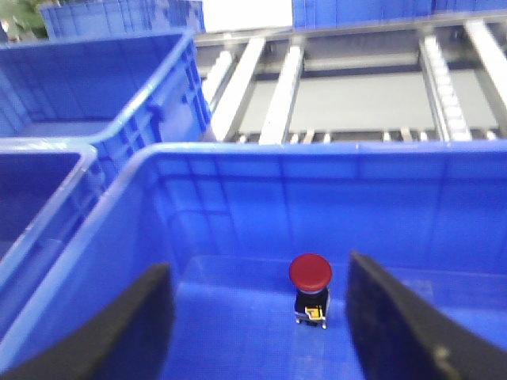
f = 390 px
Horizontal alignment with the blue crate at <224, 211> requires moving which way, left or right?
left
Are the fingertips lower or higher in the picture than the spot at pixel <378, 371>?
higher
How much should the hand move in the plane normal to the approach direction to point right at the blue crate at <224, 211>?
left by 3.4 cm and down by 10.8 cm
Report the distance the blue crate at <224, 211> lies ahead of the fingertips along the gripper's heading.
roughly 28.5 cm
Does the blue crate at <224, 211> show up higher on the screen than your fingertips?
yes
